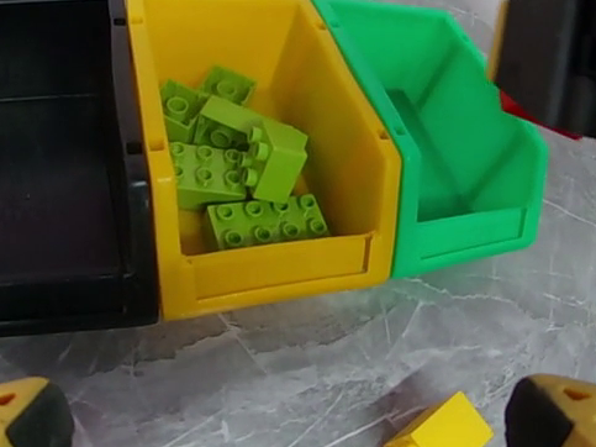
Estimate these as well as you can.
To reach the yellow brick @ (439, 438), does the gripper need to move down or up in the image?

Down.

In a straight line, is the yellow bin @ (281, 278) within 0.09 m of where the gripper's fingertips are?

Nope.

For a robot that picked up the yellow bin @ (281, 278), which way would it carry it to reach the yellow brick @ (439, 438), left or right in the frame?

Right.

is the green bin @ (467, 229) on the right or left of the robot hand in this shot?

Right.

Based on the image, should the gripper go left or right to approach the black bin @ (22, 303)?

Left.

